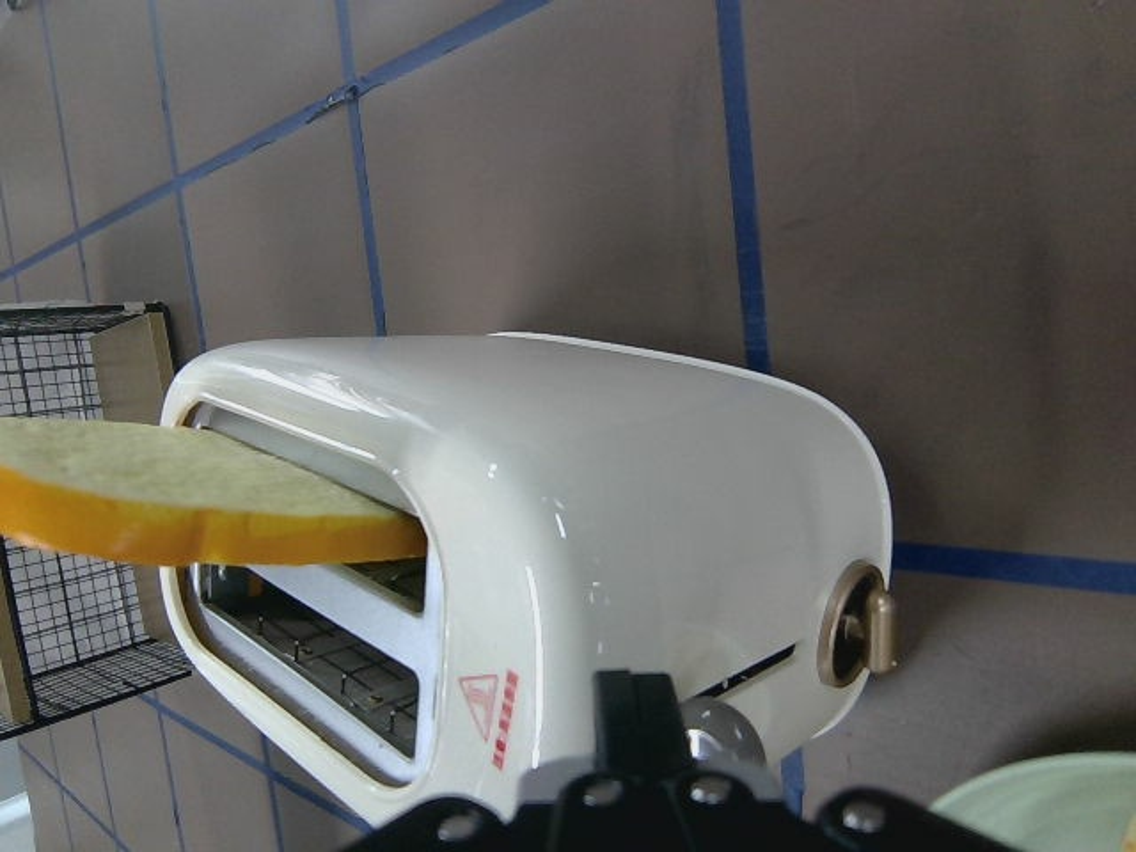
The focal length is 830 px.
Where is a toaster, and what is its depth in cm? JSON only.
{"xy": [641, 510], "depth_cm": 18.6}
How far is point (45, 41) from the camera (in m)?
0.788
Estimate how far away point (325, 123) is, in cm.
48.7
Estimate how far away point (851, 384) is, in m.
0.291
